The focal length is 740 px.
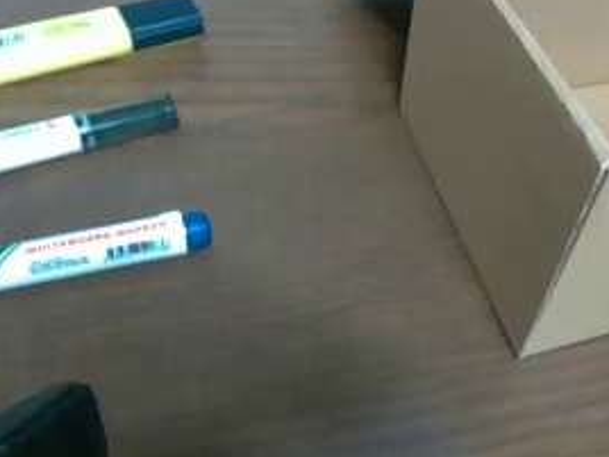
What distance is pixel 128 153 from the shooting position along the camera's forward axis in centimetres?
31.1

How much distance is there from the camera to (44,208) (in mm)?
293

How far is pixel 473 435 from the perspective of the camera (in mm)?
236

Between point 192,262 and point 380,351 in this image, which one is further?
point 192,262

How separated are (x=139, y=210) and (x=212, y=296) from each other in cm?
4.9

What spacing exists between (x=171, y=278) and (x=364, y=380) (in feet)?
0.25

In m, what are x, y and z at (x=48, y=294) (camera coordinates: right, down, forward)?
(-0.084, 0.021, 0.269)

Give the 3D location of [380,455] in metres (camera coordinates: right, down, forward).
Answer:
(0.024, 0.070, 0.233)

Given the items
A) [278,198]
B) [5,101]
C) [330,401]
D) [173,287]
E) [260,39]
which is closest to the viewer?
[330,401]

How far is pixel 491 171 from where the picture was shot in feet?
0.80

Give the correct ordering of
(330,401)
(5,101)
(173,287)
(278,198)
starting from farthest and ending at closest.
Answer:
1. (5,101)
2. (278,198)
3. (173,287)
4. (330,401)

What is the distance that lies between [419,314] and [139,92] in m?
0.16

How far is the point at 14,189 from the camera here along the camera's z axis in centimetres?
29.8

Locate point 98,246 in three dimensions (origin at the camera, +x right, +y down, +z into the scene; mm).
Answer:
(-67, 5, 265)

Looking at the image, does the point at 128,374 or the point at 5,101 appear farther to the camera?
the point at 5,101

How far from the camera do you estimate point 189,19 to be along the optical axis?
343 mm

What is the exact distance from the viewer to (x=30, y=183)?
0.986 feet

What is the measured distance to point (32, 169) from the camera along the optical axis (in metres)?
0.30

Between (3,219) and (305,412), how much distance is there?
0.438 feet

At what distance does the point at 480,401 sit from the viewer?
0.798 feet

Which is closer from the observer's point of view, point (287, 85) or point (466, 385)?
point (466, 385)

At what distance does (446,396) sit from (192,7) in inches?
8.26

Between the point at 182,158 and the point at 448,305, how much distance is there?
12.3 centimetres
